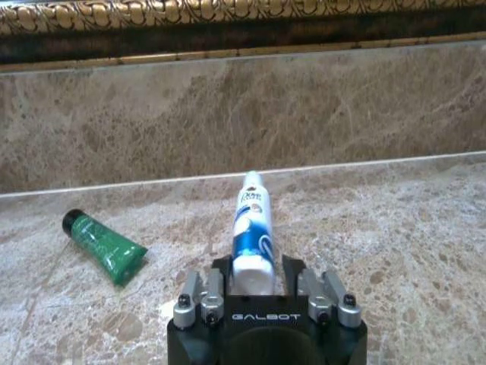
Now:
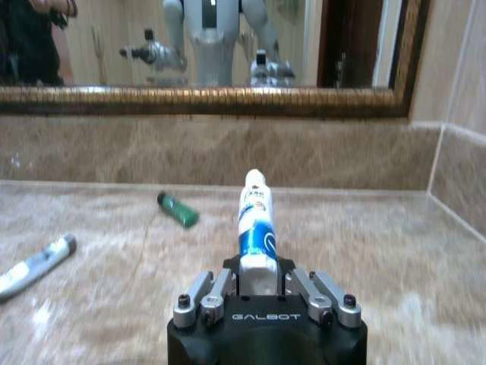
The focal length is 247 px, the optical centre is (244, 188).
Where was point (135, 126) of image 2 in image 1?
[11, 86]
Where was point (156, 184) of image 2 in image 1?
[74, 186]
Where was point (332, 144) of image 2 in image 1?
[371, 87]
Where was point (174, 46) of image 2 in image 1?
out of view
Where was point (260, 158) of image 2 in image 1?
[251, 121]
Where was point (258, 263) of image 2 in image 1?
moved
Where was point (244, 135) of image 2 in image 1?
[219, 84]
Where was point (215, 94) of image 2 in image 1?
[158, 7]
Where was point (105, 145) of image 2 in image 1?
out of view
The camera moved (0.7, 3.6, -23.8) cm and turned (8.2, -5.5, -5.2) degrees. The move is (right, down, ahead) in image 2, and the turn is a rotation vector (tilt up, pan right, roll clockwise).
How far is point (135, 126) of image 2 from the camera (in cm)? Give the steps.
Match in image 1: (11, 86)
Lens distortion: small, but non-square pixels can throw off triangulation
Estimated depth ≈ 58.5 cm
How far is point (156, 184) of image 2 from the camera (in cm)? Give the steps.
Match in image 1: (74, 186)
Lens distortion: small
With the camera's turn undone = (74, 186) rotated by (-8.2, 5.5, 5.2) degrees = (105, 207)
Shift in x = 105 − 156 = -51 px
Pixels from centre = 105 − 244 = -139 px
Depth = (focal length × move right − pixels from centre × move ahead) / shift = (247 × 0.7 − (-139) × (-23.8)) / (-51) = (172.9 − 3308.2) / (-51) = -3135.3 / (-51) = 61.5 cm
